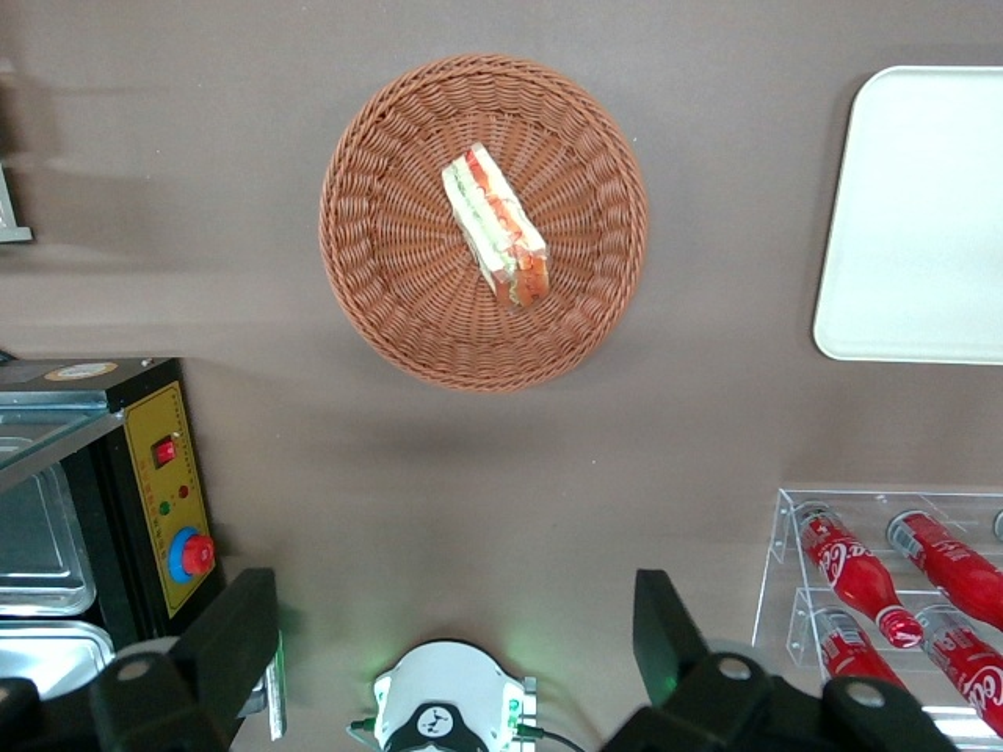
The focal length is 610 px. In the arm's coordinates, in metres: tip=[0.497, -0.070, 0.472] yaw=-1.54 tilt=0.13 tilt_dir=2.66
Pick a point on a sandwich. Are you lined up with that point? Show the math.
Sandwich: pixel (497, 224)
Where the gripper would land: (519, 309)
Gap right in the image ≈ -0.013 m
Gap up in the image ≈ 0.084 m
Image right, in the arm's axes = (cos(yaw), sin(yaw)) = (cos(-1.54), sin(-1.54)) = (0.031, -1.000)
Image up, in the arm's axes = (-sin(yaw), cos(yaw)) = (1.000, 0.031)
Move = gap right × image right + gap up × image up = -0.013 × (0.031, -1.000) + 0.084 × (1.000, 0.031) = (0.084, 0.016) m
Target = tip + move = (0.497, -0.070) + (0.084, 0.016) = (0.581, -0.054) m
Length of the move = √(0.084² + 0.016²) = 0.086 m
Lined up (within 0.02 m)? 0.086 ≥ 0.02, so no
